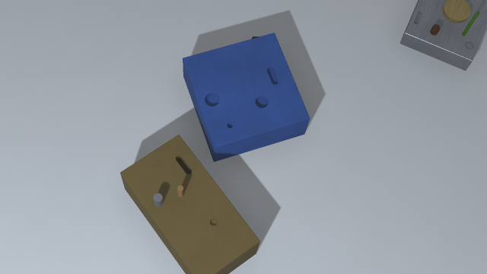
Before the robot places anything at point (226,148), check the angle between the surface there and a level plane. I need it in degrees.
90 degrees

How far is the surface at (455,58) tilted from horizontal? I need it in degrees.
89 degrees

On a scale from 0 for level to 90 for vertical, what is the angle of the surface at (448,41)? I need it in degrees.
0 degrees

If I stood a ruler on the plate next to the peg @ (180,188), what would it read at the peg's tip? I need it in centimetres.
2.3 cm

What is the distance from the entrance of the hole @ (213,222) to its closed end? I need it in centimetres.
0.4 cm

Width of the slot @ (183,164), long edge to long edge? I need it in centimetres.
0.8 cm

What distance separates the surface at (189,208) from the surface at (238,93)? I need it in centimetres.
16.7 cm

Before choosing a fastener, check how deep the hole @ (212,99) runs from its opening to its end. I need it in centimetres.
0.6 cm

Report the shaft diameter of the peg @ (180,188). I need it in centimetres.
0.7 cm

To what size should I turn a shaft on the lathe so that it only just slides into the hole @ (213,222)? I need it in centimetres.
0.9 cm

